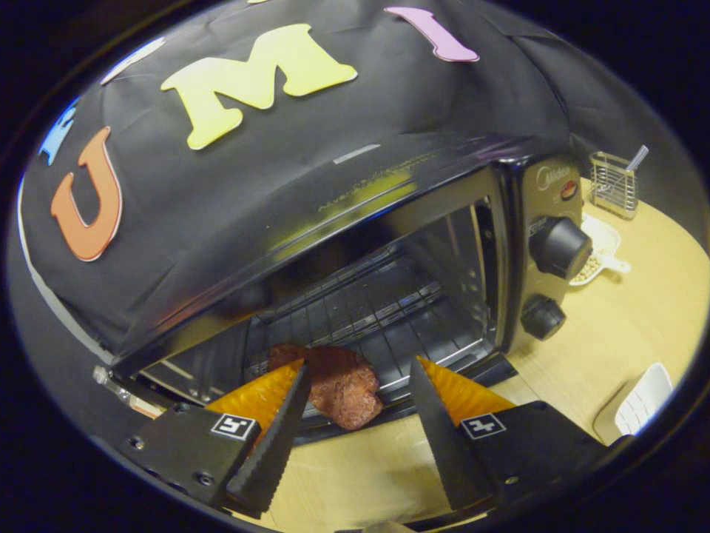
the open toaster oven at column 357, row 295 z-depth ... 0.275 m
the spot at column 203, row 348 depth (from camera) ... 0.183 m
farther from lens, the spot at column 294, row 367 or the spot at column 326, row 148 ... the spot at column 326, row 148
